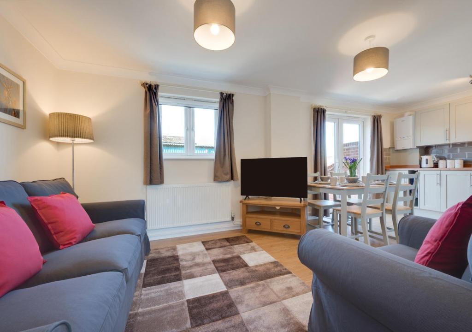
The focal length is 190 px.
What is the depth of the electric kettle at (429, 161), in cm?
422.7
